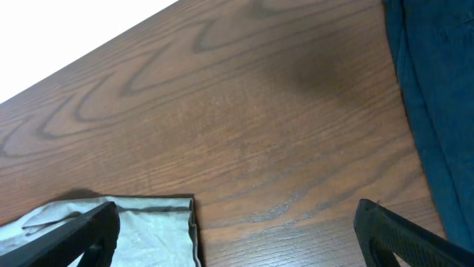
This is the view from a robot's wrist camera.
Q1. Sideways and up-down adjustment to point the claw at the navy garment at <430, 24>?
A1. Right by 7.5 inches, up by 2.8 inches.

Q2. What's the approach-axis offset to the navy garment at <430, 24> from the fingertips?
A2. About 7.3 inches.

